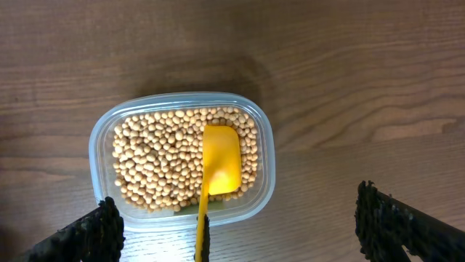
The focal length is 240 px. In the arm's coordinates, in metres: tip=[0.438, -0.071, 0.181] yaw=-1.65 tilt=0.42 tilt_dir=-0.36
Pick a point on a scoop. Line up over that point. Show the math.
Scoop: pixel (221, 178)
Where the gripper would land: (214, 166)
Offset right in the image ≈ 0.007 m
Offset up in the image ≈ -0.010 m
Image right, in the arm's axes = (cos(yaw), sin(yaw)) = (cos(-1.65), sin(-1.65)) = (-0.079, -0.997)
Image up, in the arm's axes = (-sin(yaw), cos(yaw)) = (0.997, -0.079)
Move = offset right × image right + offset up × image up = 0.007 × (-0.079, -0.997) + (-0.010) × (0.997, -0.079) = (-0.011, -0.006) m
Goal = tip + move = (0.438, -0.071) + (-0.011, -0.006) = (0.427, -0.077) m
Length of the move = √((-0.011)² + (-0.006)²) = 0.013 m
Lined up already (within 0.02 m)? 0.013 < 0.02, so yes
